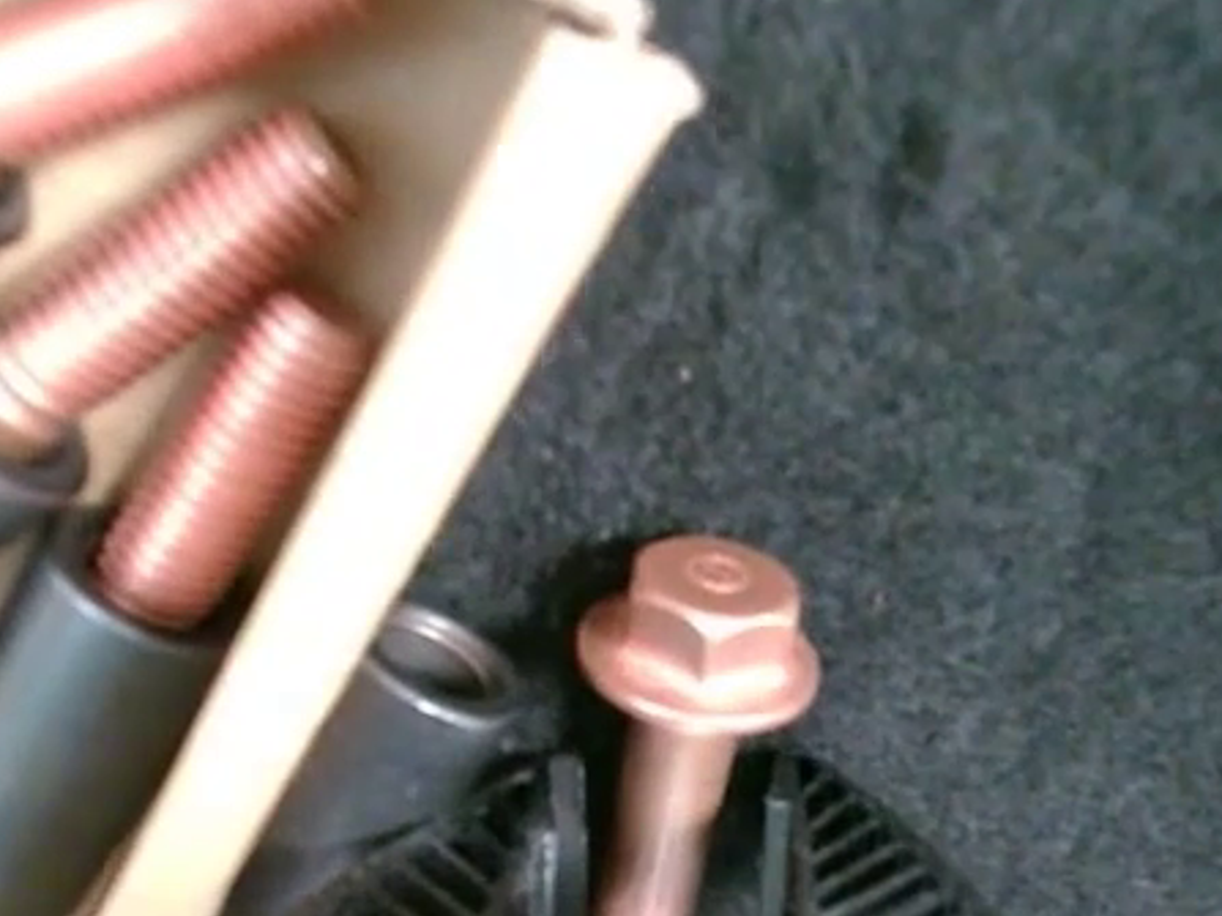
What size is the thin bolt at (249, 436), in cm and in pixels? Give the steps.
Real size: about 3.3 cm
Edges: (128, 612), (337, 311)
Size in pixels = sqrt((337 - 128)^2 + (612 - 311)^2) = 366 px
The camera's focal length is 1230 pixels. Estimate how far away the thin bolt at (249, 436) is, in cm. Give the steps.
Distance from the camera = focal length * real size / size in pixels = 1230 * 3.3 / 366 = 11.1 cm
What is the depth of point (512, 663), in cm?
13.2
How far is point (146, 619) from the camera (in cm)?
11.2
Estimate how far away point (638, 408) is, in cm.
12.3
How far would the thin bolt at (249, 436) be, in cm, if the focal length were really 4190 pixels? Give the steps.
Distance from the camera = focal length * real size / size in pixels = 4190 * 3.3 / 366 = 37.8 cm
